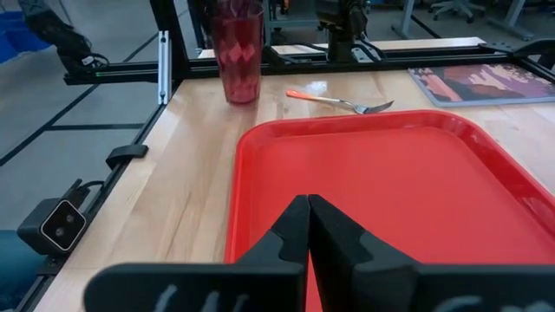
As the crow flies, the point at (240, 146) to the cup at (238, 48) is 165 mm.
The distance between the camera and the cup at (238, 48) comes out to 438 mm.
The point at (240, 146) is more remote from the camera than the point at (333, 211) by 303 mm.
